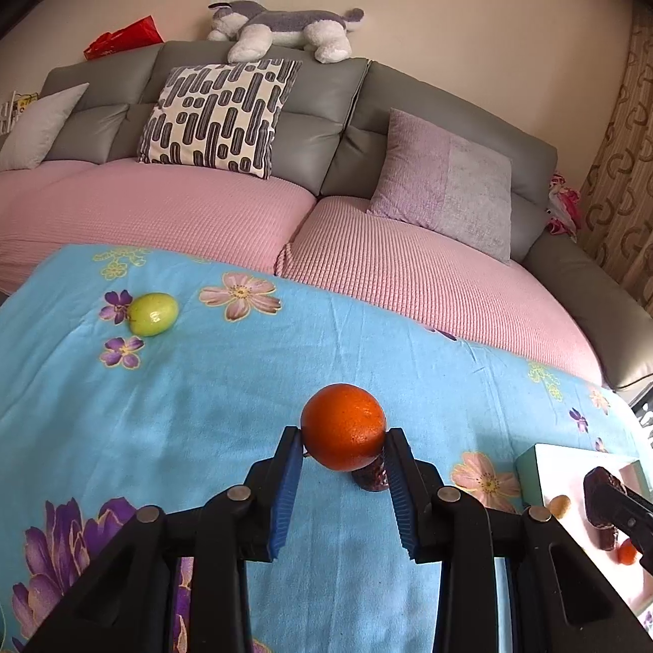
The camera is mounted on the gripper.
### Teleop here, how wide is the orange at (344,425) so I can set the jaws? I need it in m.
0.032m wide.

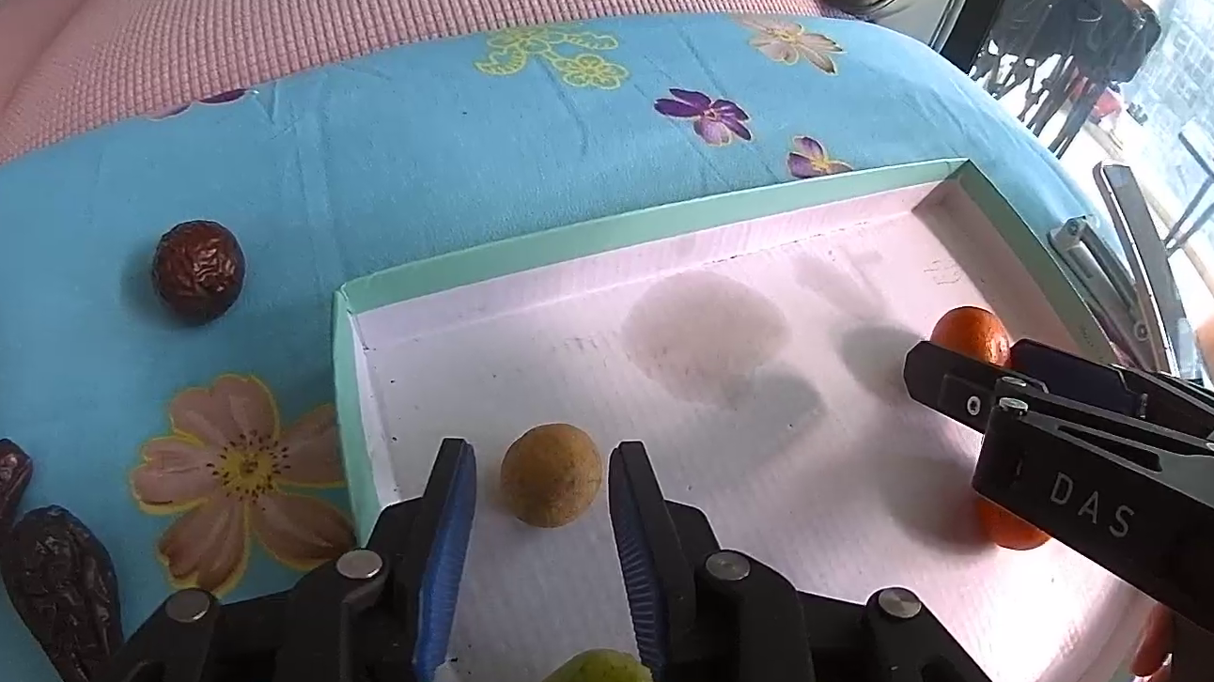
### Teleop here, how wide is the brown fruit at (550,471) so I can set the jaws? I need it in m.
0.026m wide.

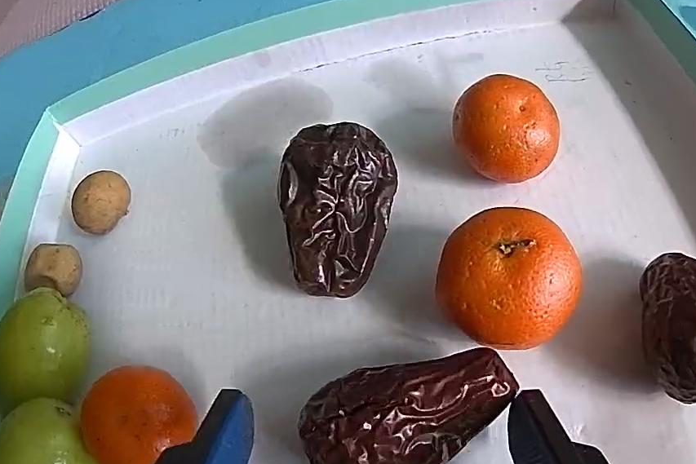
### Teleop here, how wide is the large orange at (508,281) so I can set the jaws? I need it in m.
0.036m wide.

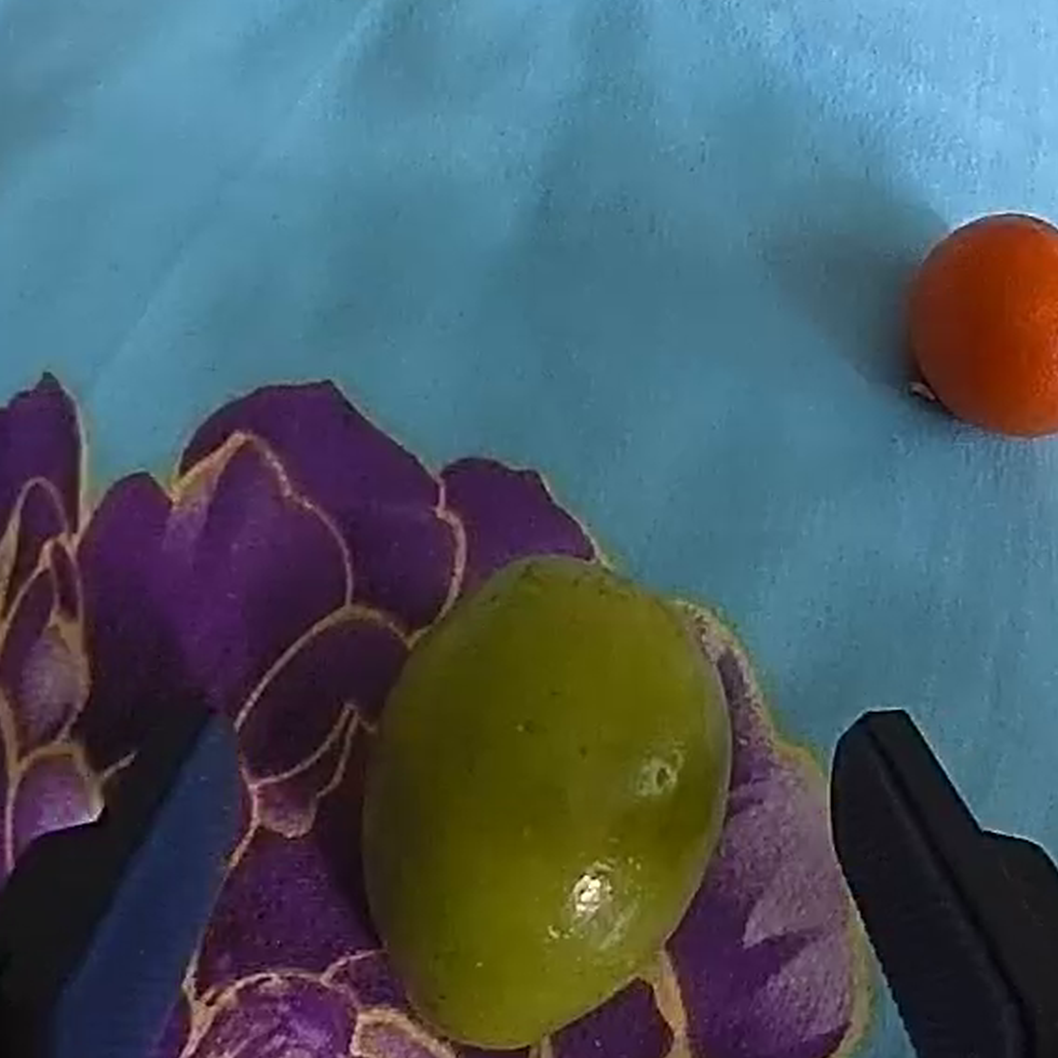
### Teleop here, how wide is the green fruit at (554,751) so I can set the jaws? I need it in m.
0.036m wide.

